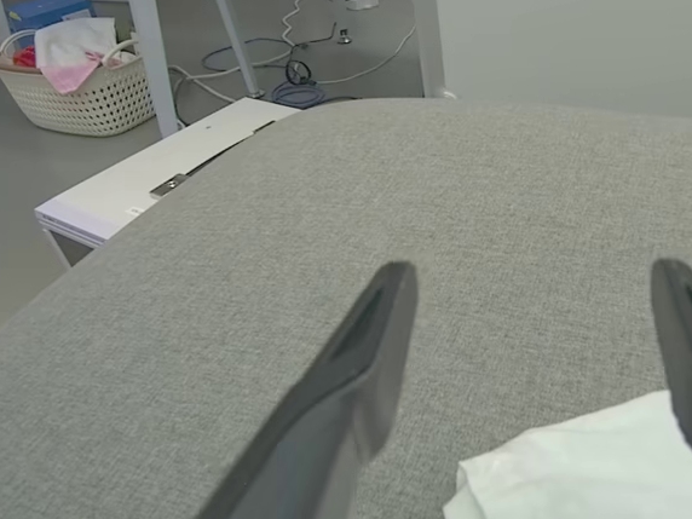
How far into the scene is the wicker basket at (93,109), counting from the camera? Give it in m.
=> 1.31
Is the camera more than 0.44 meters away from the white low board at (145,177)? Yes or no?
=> Yes
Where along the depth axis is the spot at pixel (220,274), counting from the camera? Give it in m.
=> 0.31
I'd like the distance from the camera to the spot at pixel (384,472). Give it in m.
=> 0.20
